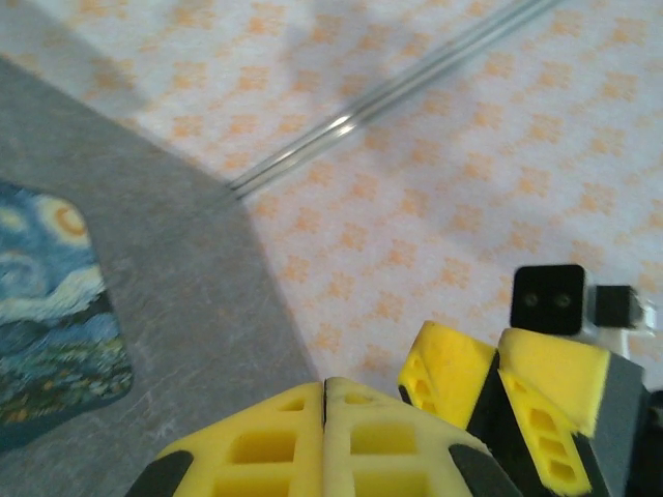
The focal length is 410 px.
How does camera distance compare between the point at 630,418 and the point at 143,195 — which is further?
the point at 143,195

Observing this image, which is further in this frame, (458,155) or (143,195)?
(458,155)

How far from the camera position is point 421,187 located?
0.72 meters

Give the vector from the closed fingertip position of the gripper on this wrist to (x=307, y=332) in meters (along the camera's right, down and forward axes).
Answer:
(-0.036, 0.117, 0.648)

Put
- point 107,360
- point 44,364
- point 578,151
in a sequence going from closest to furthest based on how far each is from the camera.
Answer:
point 44,364 < point 107,360 < point 578,151

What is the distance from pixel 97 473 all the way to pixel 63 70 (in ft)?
1.37

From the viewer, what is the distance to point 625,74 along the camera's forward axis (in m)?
0.65

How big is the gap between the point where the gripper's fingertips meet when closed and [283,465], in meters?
0.04

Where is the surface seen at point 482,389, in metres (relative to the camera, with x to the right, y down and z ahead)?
(0.077, 0.069, 0.199)

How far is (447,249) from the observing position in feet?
2.26

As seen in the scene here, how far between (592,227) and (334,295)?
43.0 cm

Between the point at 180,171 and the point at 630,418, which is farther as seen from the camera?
the point at 180,171

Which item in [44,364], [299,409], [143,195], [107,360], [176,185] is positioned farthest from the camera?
[176,185]

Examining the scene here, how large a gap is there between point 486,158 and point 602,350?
60.4cm

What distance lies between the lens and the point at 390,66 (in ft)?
2.31

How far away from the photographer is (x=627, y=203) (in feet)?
2.02

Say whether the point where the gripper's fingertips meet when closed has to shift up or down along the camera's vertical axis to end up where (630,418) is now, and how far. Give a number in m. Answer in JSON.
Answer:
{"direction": "down", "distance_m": 0.029}

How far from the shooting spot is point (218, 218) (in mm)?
641

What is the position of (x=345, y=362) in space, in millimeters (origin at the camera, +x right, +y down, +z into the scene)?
(33, 198, 711)

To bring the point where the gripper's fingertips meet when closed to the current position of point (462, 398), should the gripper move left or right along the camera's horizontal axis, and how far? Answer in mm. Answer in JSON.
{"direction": "right", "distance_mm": 63}

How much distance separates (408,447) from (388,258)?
65.6cm

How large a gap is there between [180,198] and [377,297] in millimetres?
362

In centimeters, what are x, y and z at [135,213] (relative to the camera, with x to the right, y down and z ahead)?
(-21.0, -3.9, 44.5)

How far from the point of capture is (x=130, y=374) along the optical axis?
228 mm

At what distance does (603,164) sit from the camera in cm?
63.6

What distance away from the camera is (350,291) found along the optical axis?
0.73 m

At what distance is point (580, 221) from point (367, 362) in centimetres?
41.1
